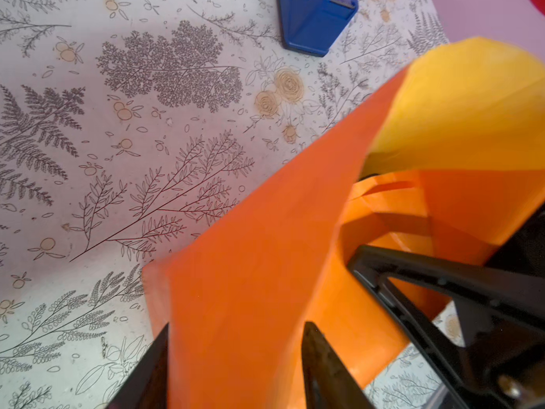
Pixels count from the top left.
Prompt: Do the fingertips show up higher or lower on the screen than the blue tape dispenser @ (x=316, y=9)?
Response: lower

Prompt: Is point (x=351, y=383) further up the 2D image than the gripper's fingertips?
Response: no

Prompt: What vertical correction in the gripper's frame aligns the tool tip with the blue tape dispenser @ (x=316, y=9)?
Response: up: 11.7 centimetres

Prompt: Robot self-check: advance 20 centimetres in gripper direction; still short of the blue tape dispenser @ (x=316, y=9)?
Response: yes

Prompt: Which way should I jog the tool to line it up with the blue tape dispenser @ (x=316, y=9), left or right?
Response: right

